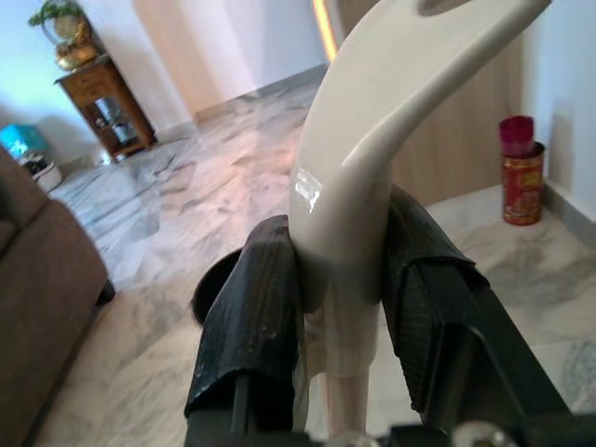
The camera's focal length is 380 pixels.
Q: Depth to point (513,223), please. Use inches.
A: 42.4 in
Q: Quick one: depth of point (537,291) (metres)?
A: 0.908 m
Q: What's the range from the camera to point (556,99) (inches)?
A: 36.1 in
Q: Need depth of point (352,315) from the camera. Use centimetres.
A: 8.4 cm
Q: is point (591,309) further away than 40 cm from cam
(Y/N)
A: Y
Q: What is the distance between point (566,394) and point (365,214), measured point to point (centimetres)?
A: 93.9 cm
